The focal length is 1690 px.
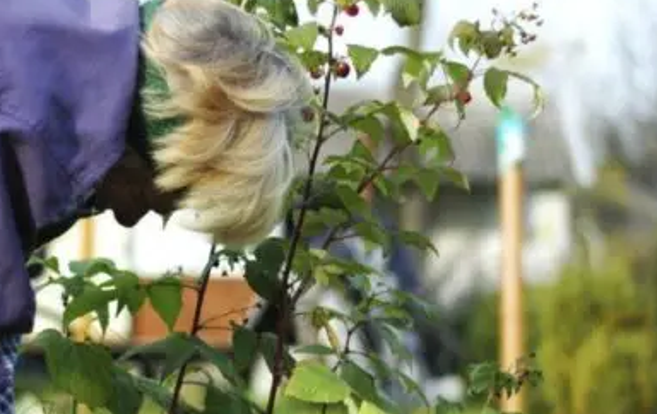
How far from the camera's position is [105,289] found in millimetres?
2950

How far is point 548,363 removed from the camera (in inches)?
487

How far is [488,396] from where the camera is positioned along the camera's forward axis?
313cm

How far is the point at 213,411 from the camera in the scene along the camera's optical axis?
293 cm

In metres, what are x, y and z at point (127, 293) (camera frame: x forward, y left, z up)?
(2.95, 0.35, -0.15)

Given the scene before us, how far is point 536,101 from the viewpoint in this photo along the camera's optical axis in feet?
9.34

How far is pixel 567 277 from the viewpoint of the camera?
12901mm

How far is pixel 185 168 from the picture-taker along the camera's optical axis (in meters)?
2.28

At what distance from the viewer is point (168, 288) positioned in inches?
118

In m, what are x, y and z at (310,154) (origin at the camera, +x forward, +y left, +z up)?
(2.86, 0.03, 0.09)

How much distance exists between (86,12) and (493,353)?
46.4 feet

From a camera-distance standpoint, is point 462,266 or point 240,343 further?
point 462,266

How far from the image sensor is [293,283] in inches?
118

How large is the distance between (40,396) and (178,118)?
1.23 meters

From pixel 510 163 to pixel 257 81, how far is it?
8.95 m

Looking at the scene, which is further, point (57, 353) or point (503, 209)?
point (503, 209)

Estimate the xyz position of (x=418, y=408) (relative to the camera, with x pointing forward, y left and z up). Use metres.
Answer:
(3.22, -0.17, -0.38)

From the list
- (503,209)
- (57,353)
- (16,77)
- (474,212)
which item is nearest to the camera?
(16,77)

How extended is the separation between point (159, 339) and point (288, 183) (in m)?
0.75

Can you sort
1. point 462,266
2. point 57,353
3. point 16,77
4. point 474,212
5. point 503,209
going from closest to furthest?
point 16,77, point 57,353, point 503,209, point 462,266, point 474,212

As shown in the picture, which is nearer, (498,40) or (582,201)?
(498,40)

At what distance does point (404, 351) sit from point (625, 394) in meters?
9.25

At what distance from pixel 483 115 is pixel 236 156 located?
1597 cm
